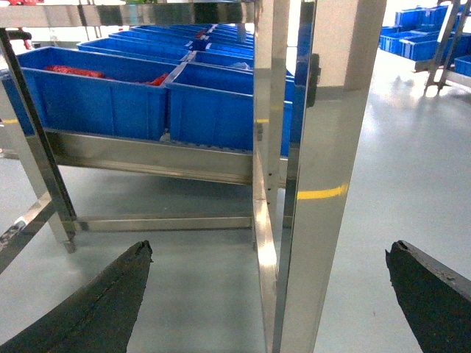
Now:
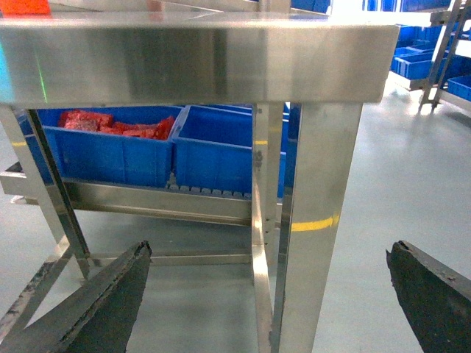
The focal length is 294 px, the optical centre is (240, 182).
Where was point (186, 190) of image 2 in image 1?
[182, 144]
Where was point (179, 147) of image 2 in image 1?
[173, 94]
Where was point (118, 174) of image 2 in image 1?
[107, 126]
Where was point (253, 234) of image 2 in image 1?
[254, 190]
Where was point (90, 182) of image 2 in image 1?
[75, 133]
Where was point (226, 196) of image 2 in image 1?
[225, 151]
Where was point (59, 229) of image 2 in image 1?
[39, 181]
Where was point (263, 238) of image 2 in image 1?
[265, 193]
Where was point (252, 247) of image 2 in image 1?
[254, 204]
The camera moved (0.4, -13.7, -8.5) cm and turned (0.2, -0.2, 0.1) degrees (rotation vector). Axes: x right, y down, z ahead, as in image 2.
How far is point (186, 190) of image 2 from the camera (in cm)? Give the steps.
In image 1: (182, 144)
Lens distortion: small
With the camera's turn undone = (182, 144) rotated by (-0.2, 0.2, -0.1) degrees = (183, 145)
Disparity in y = 145 - 190 = -45 px
Pixels from centre = 145 - 182 = -37 px
Depth = (focal length * move down - pixels from centre * move ahead) / disparity = (294 * (-13.7) - (-37) * (-8.5)) / (-45) = (-4027.8 - 314.5) / (-45) = -4342.3 / (-45) = 96.5 cm
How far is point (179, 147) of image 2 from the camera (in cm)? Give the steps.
In image 1: (173, 94)
Lens distortion: small
With the camera's turn undone = (173, 94) rotated by (-0.2, 0.2, -0.1) degrees = (174, 95)
Disparity in y = 95 - 147 = -52 px
Pixels from centre = 95 - 182 = -87 px
Depth = (focal length * move down - pixels from centre * move ahead) / disparity = (294 * (-13.7) - (-87) * (-8.5)) / (-52) = (-4027.8 - 739.5) / (-52) = -4767.3 / (-52) = 91.7 cm
